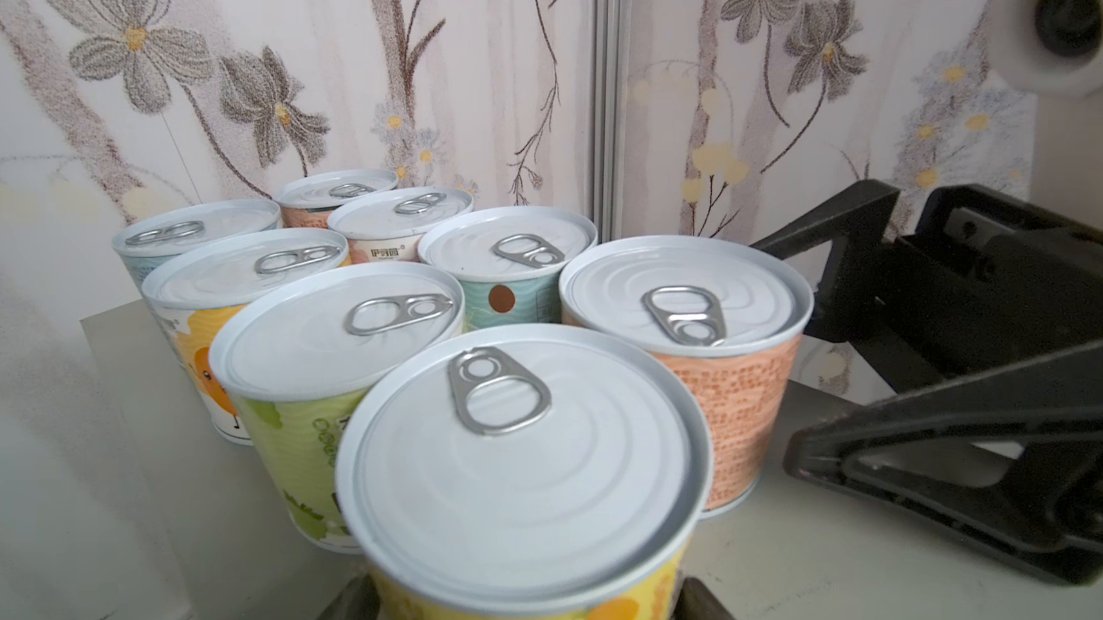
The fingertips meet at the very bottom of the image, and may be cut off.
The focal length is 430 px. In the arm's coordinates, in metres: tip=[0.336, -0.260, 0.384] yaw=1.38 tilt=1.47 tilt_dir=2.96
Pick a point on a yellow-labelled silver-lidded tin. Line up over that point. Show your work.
Yellow-labelled silver-lidded tin: at (519, 480)
Where the gripper would land: (519, 595)
Gap right in the image ~ 0.003 m
Gap up in the image ~ 0.003 m
Image right, in the arm's axes = (cos(yaw), sin(yaw)) = (cos(1.38), sin(1.38)) = (0.190, 0.982)
Image up, in the arm's axes = (-sin(yaw), cos(yaw)) = (-0.982, 0.190)
Move = gap right * image right + gap up * image up = 0.003 * (0.190, 0.982) + 0.003 * (-0.982, 0.190) = (-0.002, 0.004) m
Target = tip + move = (0.336, -0.260) + (-0.002, 0.004) = (0.334, -0.256) m
Distance to move = sqrt((-0.002)**2 + 0.004**2) = 0.004 m
Lined up before the move (within 0.02 m)? 0.004 < 0.02, so yes
